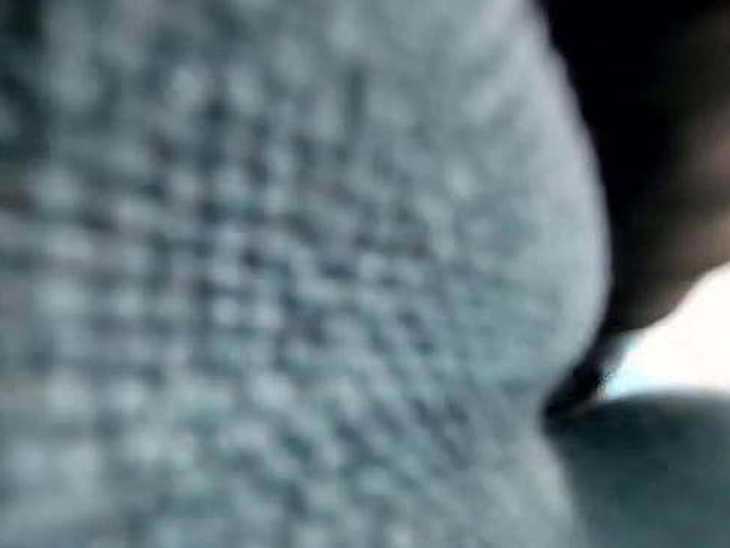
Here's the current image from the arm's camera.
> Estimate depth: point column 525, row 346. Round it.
The camera is separated from point column 525, row 346 by 4 centimetres.
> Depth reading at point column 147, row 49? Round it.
Point column 147, row 49 lies at roughly 5 centimetres from the camera.
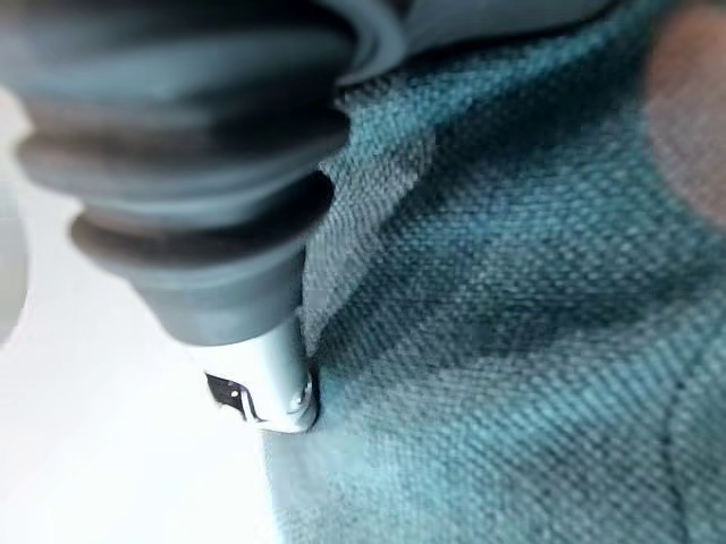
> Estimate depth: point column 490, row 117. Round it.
The camera is separated from point column 490, row 117 by 8 centimetres.
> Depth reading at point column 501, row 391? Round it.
Point column 501, row 391 lies at roughly 8 centimetres from the camera.
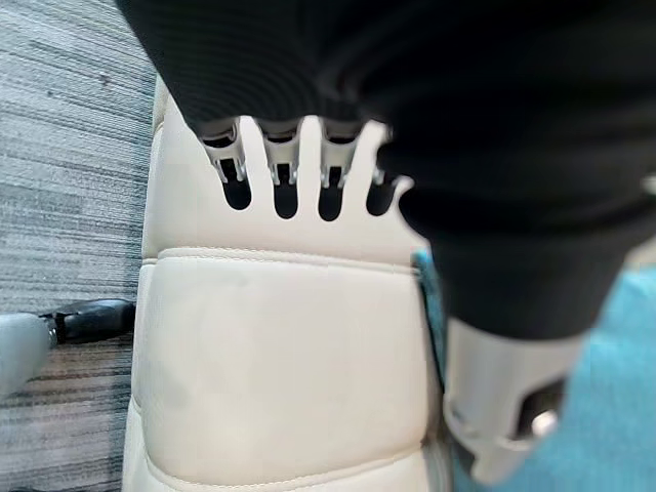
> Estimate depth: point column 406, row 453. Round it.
The camera is separated from point column 406, row 453 by 27 centimetres.
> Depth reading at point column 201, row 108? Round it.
Point column 201, row 108 lies at roughly 8 centimetres from the camera.
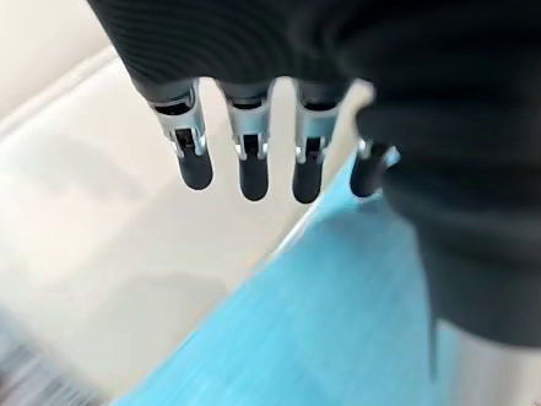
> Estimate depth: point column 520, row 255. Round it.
The camera is separated from point column 520, row 255 by 5 centimetres.
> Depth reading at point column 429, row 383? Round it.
Point column 429, row 383 lies at roughly 12 centimetres from the camera.
